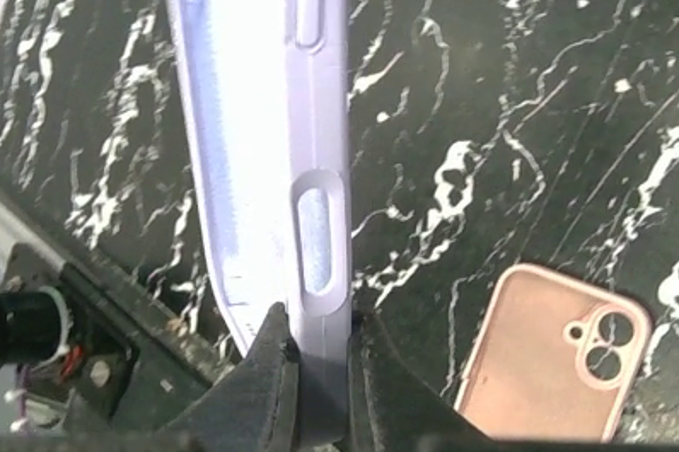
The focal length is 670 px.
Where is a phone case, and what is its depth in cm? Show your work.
Pixel: (560, 348)
Endpoints: (477, 336), (626, 392)
Span in the image = √((626 - 477)² + (392 - 336)²) = 159 px
Actual span ≈ 7.7 cm
Distance from the camera = focal length × actual span / span in the image = 670 × 7.7 / 159 = 32.4 cm
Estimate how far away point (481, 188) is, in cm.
36.3
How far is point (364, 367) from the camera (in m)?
0.11
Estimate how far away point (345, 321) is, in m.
0.12
